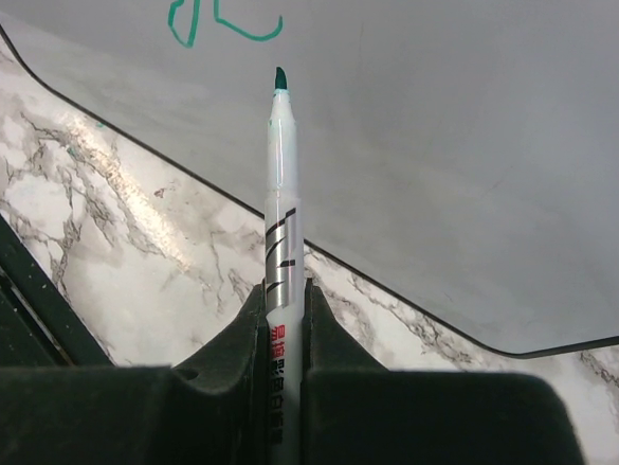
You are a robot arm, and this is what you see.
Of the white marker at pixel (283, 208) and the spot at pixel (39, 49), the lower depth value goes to the white marker at pixel (283, 208).
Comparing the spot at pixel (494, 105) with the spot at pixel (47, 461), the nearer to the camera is the spot at pixel (47, 461).
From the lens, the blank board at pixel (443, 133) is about 31 centimeters away.
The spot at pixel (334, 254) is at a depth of 31 centimeters.
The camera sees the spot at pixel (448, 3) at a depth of 31 centimeters.
